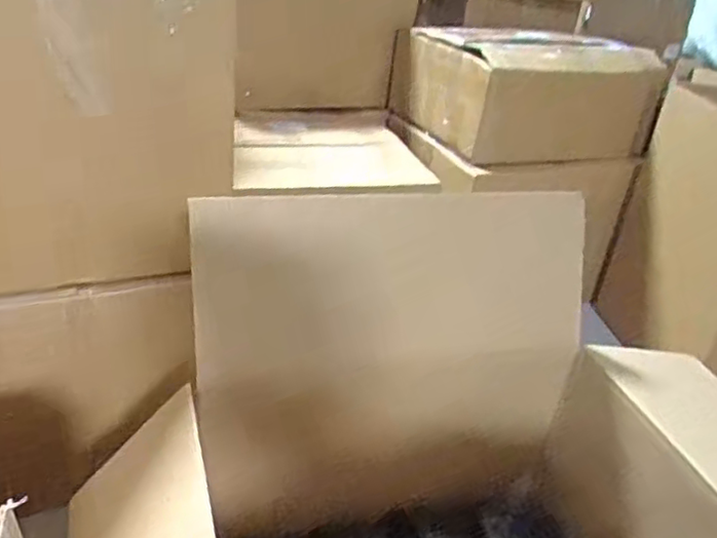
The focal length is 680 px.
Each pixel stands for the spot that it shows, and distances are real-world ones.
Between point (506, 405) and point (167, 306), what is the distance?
51.8 cm

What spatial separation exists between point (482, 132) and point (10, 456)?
1084 millimetres

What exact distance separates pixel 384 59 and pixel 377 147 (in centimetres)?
28.2

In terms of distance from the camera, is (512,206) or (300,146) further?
(300,146)

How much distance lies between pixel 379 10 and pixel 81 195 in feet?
3.481

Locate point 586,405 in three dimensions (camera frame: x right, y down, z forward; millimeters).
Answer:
(294, 176, 874)

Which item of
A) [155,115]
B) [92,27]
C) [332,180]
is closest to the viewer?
[92,27]

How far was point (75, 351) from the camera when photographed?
95.6 cm

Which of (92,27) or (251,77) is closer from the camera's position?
(92,27)

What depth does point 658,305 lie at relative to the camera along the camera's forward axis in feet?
5.319

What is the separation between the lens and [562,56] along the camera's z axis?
1.585 metres

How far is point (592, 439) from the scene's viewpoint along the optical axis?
34.06 inches

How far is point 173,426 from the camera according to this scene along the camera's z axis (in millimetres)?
727

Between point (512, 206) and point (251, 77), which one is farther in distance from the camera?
point (251, 77)

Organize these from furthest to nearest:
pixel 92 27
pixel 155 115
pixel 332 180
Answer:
1. pixel 332 180
2. pixel 155 115
3. pixel 92 27

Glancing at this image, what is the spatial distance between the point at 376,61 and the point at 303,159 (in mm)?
317

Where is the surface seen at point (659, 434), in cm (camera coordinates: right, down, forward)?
(34.2, 18.8, 76.8)

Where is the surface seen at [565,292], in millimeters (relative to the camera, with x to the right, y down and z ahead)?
(277, 31, 904)

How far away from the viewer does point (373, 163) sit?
1.602 metres

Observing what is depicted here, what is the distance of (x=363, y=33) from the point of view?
1.699 meters

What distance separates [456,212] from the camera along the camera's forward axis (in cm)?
102.2

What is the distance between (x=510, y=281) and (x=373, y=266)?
23.6 cm

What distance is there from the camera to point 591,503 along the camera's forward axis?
863 millimetres
